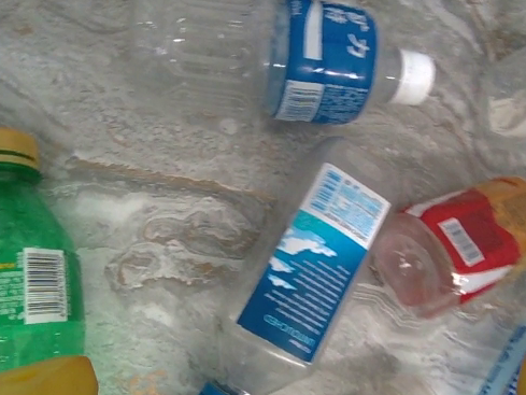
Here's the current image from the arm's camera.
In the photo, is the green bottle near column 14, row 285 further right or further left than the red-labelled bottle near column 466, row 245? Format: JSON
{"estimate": "left"}
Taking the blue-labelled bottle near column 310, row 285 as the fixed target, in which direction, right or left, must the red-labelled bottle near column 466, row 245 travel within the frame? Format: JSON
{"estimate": "left"}
